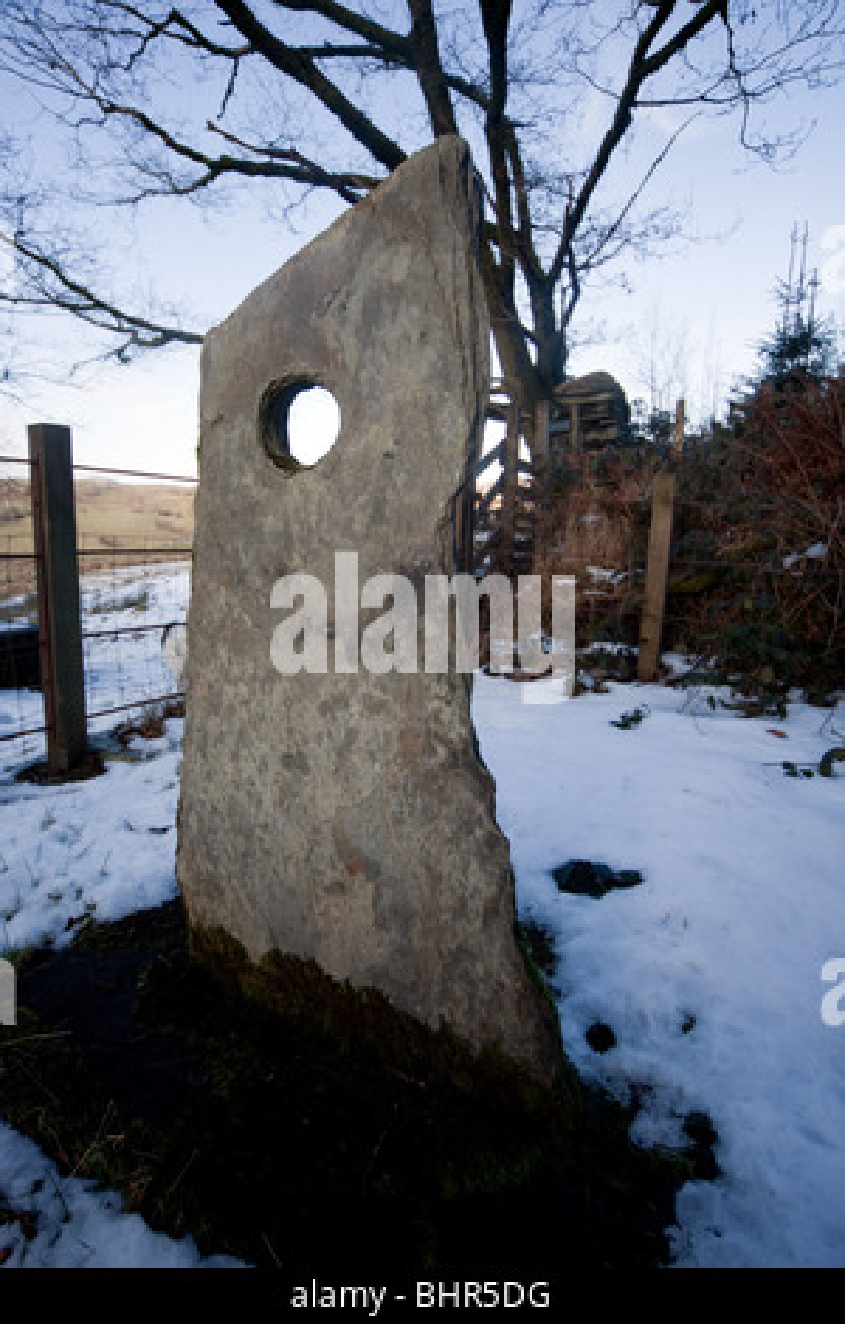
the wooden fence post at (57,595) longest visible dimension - 4 feet
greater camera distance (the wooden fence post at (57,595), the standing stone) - the wooden fence post
